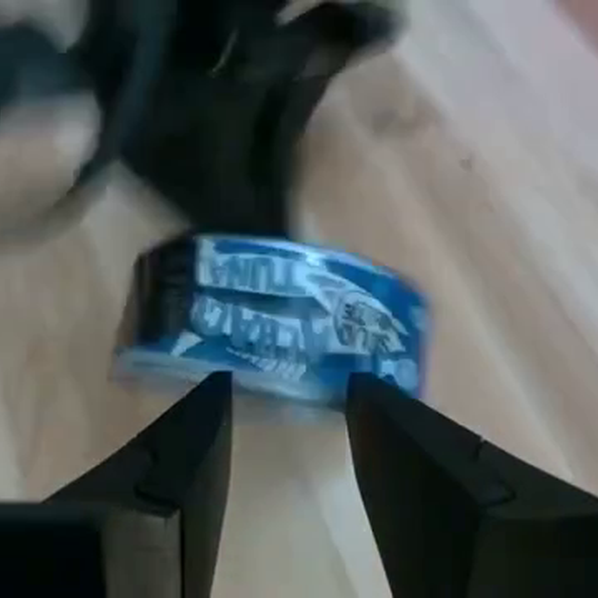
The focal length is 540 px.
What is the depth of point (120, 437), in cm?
17.9
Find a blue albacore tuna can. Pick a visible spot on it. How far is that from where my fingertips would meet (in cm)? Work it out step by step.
Where the fingertips would meet: pixel (294, 394), depth ≈ 10.9 cm
Blue albacore tuna can: pixel (281, 313), depth ≈ 11.3 cm
Ahead = object depth - fingertip depth = 11.3 - 10.9 = 0.4 cm
Right of the fingertips ≈ -0.2 cm
Down from the fingertips ≈ -1.6 cm
Distance = sqrt(ahead^2 + right^2 + down^2) = sqrt(0.4^2 + (-0.2)^2 + (-1.6)^2) = 1.7 cm
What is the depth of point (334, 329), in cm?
11.4
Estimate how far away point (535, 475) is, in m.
0.064
